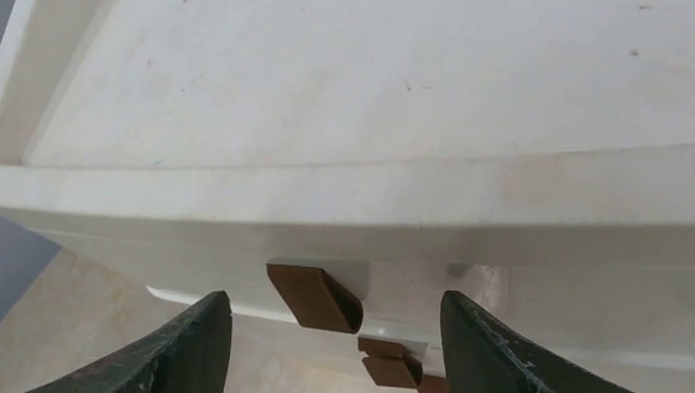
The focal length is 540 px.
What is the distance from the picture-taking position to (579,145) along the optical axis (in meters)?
0.136

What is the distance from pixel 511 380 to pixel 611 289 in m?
0.061

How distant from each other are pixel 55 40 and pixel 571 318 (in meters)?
0.219

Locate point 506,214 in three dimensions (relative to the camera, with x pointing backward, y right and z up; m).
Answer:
(-0.112, 0.033, -0.004)

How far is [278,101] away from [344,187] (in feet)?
0.180

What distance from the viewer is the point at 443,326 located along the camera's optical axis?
144 mm

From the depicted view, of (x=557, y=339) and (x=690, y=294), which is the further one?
(x=557, y=339)

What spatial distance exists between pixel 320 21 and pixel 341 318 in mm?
98

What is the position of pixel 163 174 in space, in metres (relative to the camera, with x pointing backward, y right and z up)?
(-0.155, -0.053, 0.006)

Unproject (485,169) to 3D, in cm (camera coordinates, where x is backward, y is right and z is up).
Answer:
(-11.7, 3.0, 0.6)

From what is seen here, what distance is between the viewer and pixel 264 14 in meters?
0.191

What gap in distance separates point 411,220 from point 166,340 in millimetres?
57

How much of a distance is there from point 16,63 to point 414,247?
17.6 centimetres

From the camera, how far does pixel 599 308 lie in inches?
5.75

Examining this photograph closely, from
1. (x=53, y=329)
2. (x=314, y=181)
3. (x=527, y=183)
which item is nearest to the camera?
(x=527, y=183)

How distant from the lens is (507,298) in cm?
15.1

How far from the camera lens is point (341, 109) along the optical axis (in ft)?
0.535

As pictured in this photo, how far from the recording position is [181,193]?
15.0 cm

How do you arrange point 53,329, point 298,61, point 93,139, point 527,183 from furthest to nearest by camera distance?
point 53,329, point 93,139, point 298,61, point 527,183

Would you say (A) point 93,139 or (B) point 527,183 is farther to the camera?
(A) point 93,139

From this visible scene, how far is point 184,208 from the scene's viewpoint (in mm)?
148

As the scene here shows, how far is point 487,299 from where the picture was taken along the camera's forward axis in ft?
0.503

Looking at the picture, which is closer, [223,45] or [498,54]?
[498,54]
